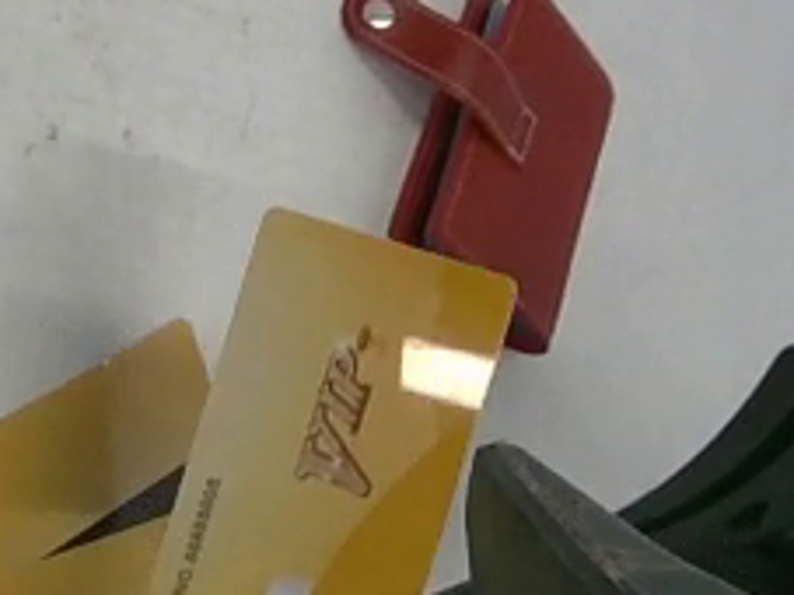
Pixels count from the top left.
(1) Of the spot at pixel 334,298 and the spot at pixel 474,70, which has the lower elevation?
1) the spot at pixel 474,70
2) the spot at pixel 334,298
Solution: 1
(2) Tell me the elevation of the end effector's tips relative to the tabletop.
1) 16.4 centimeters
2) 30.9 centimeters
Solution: 1
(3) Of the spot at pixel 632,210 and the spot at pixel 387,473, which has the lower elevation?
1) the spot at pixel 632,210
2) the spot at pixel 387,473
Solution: 1
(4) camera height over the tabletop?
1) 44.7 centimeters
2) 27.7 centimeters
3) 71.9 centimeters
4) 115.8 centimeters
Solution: 2
